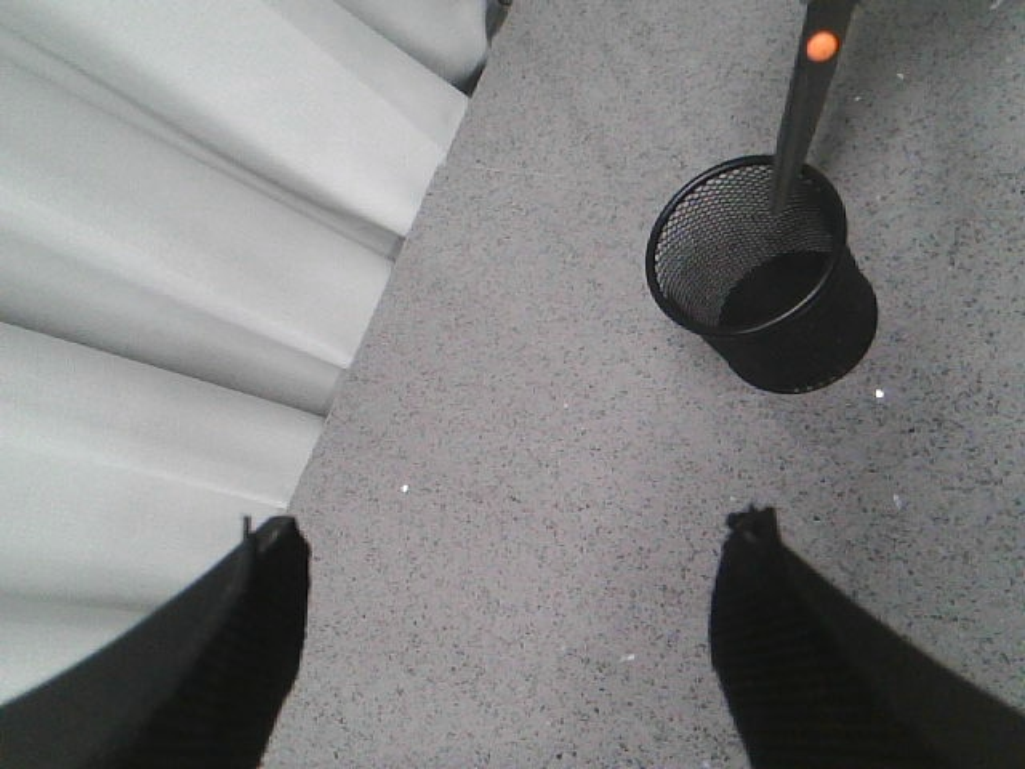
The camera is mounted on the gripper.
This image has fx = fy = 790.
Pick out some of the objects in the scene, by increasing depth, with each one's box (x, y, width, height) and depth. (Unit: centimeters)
1. black mesh pen holder: [647, 155, 231, 239]; 43.2 cm
2. white curtain: [0, 0, 485, 702]; 49.5 cm

